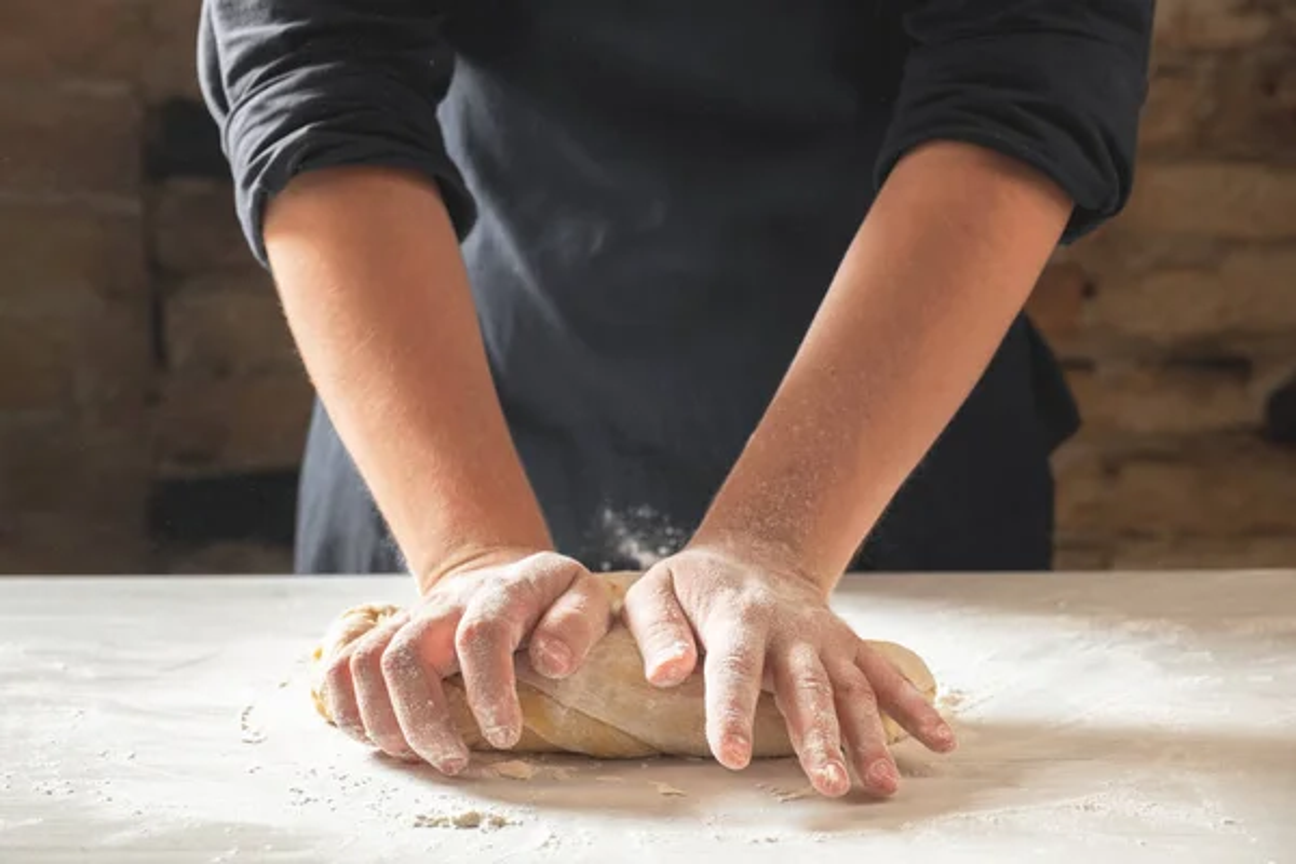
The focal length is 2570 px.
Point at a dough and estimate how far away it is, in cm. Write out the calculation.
Pixel: (610, 698)
Edges: (316, 672), (929, 698)
Apparent size = √((929 − 316)² + (698 − 672)²) = 614 px
Actual size ≈ 26.0 cm
Depth = focal length × actual size / apparent size = 2570 × 26.0 / 614 = 108.8 cm
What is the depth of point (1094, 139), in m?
1.264
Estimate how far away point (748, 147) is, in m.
1.407
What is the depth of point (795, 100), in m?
1.397
